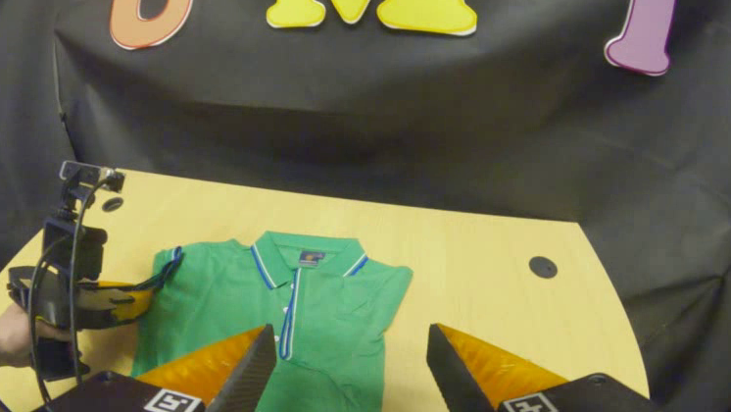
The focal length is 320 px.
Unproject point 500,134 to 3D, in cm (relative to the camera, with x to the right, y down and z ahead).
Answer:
(23.0, -13.4, 48.6)

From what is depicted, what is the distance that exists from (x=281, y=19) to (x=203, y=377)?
1.802 ft

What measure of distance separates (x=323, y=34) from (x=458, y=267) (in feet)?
1.53

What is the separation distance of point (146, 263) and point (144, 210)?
0.17m

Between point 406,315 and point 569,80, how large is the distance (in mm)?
467

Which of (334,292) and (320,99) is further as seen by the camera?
(320,99)

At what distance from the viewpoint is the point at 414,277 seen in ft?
1.44

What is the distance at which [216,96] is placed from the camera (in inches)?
21.13

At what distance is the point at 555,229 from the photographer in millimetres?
542

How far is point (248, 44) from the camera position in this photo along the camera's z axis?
0.46 meters

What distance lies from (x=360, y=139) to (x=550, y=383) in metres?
0.52

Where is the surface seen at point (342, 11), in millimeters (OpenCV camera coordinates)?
(-33, -342, 400)

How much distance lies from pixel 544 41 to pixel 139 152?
956 mm

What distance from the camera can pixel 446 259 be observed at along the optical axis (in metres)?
0.47

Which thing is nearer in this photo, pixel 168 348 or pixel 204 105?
pixel 168 348

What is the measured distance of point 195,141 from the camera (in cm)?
62.7

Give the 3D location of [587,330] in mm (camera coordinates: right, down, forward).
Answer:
(330, 211, 342)

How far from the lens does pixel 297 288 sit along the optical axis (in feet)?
1.27

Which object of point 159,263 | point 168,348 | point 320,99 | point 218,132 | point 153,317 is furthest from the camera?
point 218,132

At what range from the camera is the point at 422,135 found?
20.49 inches

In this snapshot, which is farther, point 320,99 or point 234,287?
point 320,99

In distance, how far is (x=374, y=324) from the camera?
1.166 ft

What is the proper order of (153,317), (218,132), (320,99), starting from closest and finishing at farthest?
(153,317) → (320,99) → (218,132)
